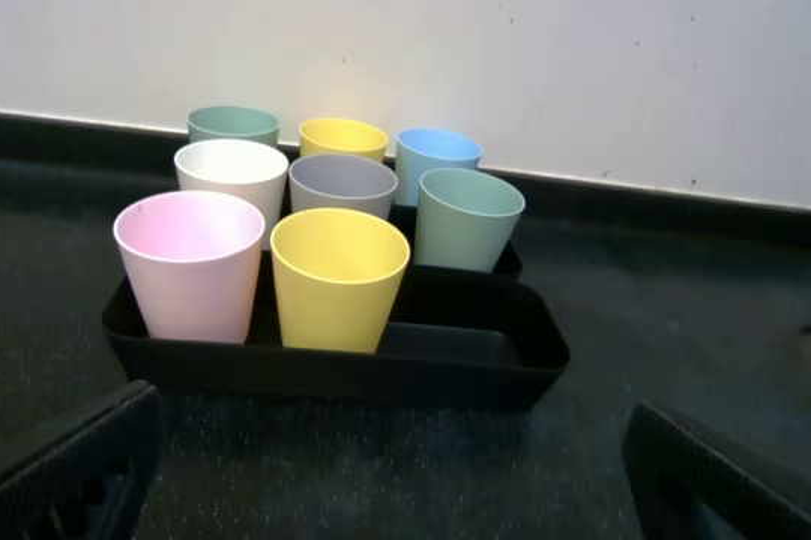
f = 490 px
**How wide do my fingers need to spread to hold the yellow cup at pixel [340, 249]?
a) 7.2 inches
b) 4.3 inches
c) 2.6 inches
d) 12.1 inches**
c)

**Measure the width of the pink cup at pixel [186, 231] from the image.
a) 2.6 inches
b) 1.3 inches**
a)

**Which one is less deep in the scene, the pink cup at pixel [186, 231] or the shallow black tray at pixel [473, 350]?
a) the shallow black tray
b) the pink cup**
b)

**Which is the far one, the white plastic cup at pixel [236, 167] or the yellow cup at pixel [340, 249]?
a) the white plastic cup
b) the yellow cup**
a)

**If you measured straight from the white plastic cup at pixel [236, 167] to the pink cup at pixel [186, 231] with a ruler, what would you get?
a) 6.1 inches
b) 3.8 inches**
b)

